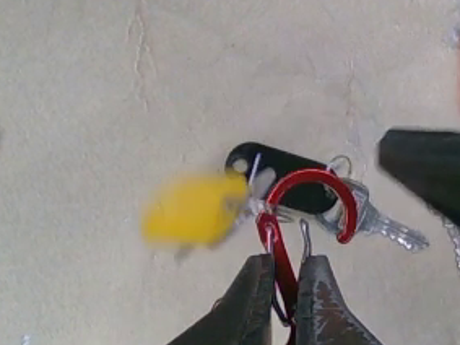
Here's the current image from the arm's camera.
To nest the red clip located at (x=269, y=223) onto the yellow-tagged key located at (x=195, y=207), which horizontal direction must the red clip move as the camera sees it: left or right?
[1] right
[2] left
[2] left
From the camera's view, is the claim 'the red clip is not left of the yellow-tagged key located at (x=195, y=207)' mistaken?
[1] yes
[2] no
[2] no
